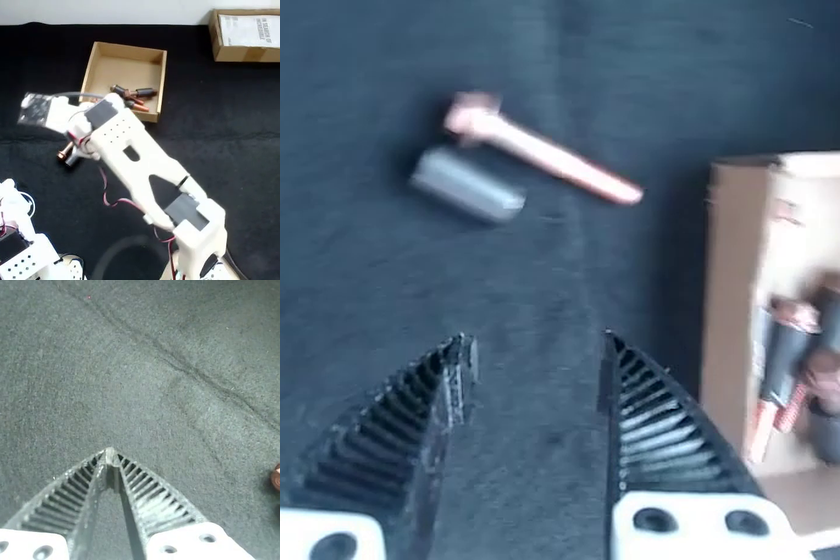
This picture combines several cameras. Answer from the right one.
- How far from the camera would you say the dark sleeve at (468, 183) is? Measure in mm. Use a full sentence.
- From the lens, the dark sleeve at (468, 183) is about 195 millimeters away.
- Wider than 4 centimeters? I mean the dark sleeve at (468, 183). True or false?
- False.
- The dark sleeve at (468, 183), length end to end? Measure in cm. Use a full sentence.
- Based on the photo, the length of the dark sleeve at (468, 183) is estimated at 4.0 centimeters.
